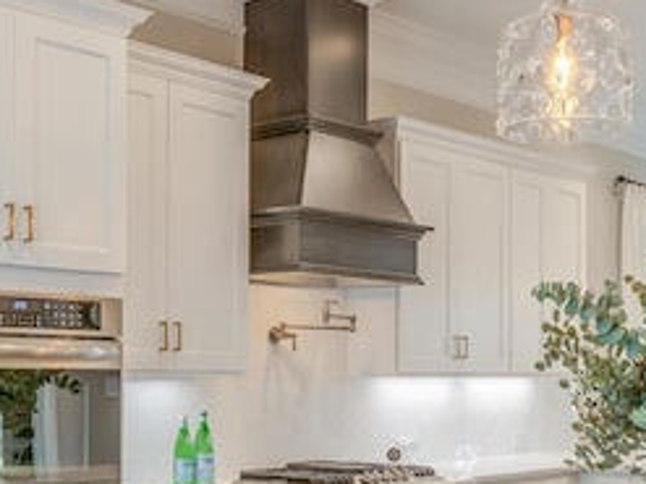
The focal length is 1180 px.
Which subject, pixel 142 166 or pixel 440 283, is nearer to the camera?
pixel 142 166

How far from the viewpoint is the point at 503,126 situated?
3186 mm

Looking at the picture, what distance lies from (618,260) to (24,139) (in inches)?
176

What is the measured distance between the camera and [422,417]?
5.78 metres

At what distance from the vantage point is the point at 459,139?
5605 mm

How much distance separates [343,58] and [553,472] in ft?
7.21

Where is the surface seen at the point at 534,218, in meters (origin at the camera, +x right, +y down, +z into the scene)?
(1.09, -0.12, 6.06)

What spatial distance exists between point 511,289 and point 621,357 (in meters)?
3.00

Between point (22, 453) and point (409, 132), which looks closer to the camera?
point (22, 453)

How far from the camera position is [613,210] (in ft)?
23.8

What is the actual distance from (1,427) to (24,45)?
1172 millimetres

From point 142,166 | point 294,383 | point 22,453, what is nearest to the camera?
point 22,453

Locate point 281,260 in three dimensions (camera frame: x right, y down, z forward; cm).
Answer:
(-16, 7, 456)

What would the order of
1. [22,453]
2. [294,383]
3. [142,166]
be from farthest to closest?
[294,383], [142,166], [22,453]

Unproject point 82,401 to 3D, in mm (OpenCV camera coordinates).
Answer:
(-759, 506, 3729)

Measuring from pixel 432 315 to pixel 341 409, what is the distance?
617 millimetres

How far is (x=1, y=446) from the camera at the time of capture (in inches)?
139

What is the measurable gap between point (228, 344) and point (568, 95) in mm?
1930

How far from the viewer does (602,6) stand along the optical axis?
5329 mm

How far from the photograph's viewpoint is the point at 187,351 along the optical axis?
171 inches

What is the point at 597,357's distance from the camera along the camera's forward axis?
288 centimetres

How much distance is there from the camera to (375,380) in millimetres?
5503
